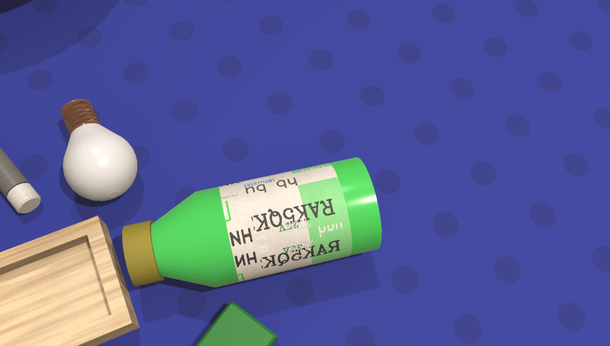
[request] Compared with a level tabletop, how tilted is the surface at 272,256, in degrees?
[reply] 55 deg
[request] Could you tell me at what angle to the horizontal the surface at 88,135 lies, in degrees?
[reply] 32 deg
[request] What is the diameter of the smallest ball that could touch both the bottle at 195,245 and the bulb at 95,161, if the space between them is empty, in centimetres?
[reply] 2.2 centimetres
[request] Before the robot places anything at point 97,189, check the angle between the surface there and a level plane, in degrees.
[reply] 64 deg
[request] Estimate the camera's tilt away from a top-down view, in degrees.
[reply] 22 deg
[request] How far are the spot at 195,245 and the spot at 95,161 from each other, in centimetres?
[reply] 7.0 centimetres
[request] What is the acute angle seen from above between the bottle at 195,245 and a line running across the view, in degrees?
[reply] 14 deg
